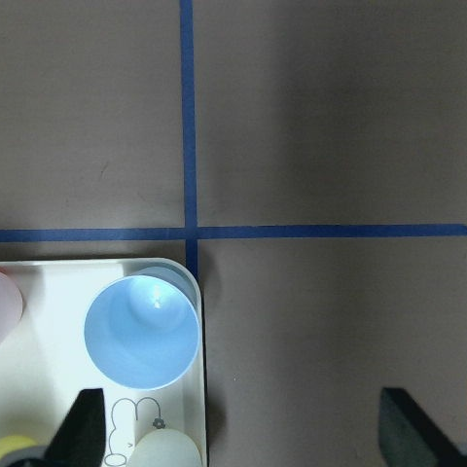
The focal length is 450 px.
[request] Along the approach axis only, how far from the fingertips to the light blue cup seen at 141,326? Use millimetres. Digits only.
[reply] 204
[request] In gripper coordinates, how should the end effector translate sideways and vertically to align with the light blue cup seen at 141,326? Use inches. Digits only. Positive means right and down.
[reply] [-2.8, 1.6]
